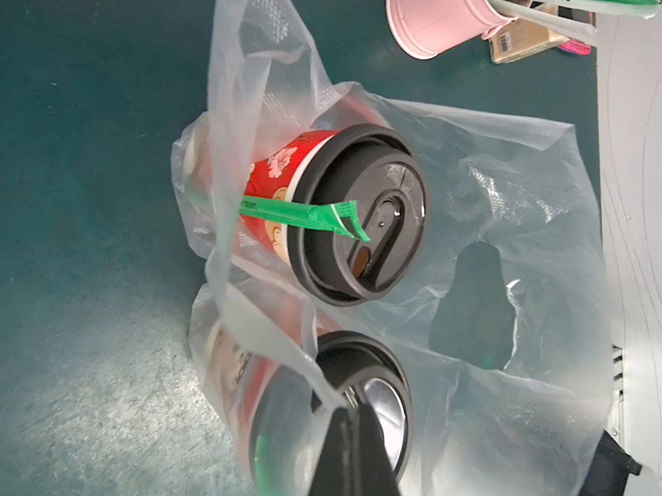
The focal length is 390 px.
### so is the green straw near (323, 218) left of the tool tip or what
yep

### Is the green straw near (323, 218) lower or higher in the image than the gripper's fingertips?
In the image, the green straw near (323, 218) appears higher than the gripper's fingertips.

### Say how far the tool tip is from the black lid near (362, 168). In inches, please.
3.9 in, roughly.

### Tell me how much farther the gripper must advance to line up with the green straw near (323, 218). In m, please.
Approx. 0.072 m.

